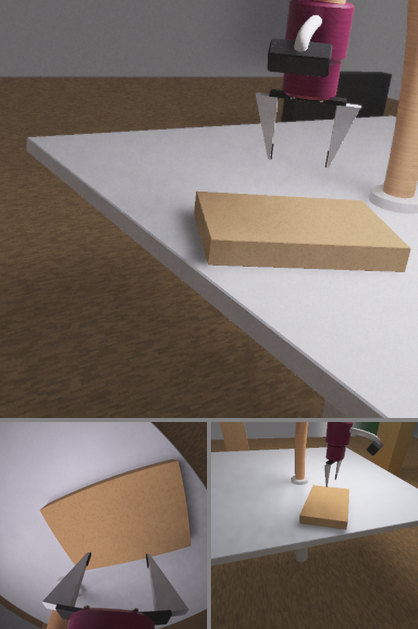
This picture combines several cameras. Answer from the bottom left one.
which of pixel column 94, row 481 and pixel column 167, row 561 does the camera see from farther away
Pixel column 167, row 561

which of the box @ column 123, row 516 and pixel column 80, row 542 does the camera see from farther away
Pixel column 80, row 542

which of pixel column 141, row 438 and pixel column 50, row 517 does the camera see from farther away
Pixel column 50, row 517

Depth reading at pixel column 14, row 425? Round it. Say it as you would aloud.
Twenty-one centimetres

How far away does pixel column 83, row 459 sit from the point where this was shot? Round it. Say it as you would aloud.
Twenty-three centimetres

